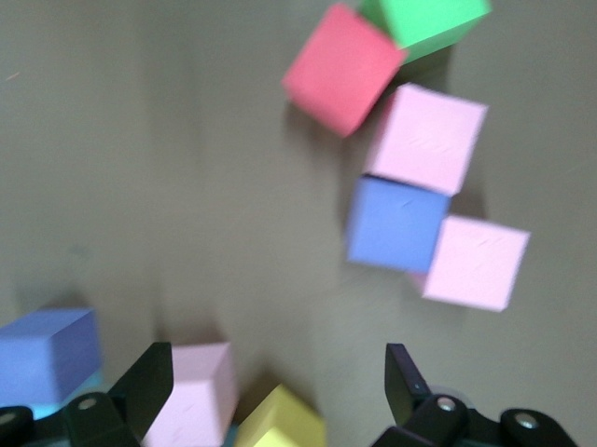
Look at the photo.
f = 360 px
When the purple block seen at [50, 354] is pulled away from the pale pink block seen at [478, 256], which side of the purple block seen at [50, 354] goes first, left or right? left
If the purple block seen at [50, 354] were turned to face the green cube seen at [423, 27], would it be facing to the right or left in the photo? right
